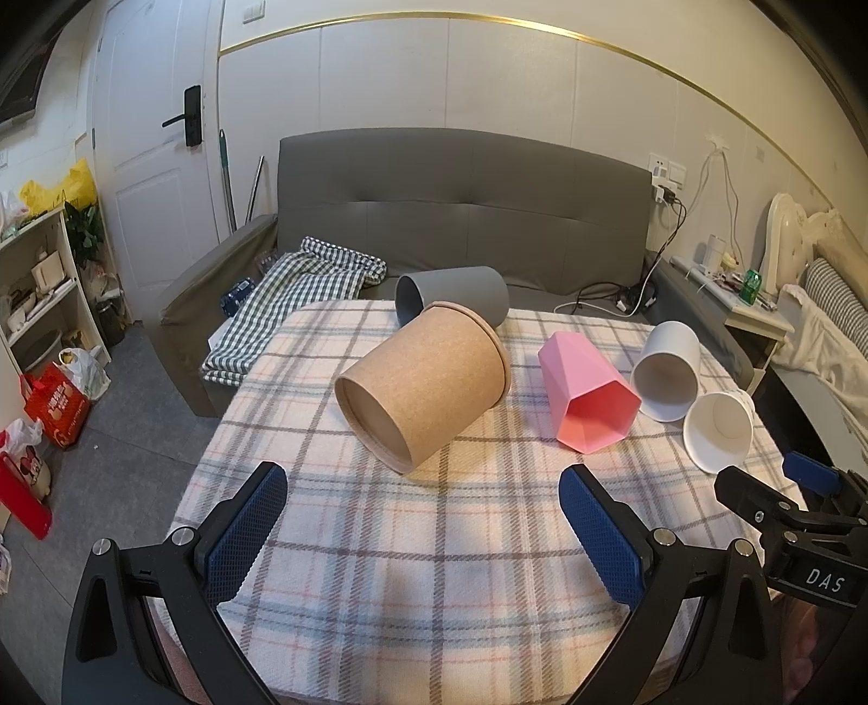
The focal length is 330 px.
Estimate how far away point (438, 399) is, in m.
0.18
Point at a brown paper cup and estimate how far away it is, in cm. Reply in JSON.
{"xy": [429, 380], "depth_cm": 18.3}
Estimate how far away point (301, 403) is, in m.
0.26
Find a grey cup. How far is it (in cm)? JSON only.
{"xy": [474, 287], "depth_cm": 30.7}
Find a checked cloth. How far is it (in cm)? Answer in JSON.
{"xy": [450, 583], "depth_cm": 15.5}
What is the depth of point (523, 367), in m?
0.31
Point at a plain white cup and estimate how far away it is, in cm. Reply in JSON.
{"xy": [664, 378], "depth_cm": 27.1}
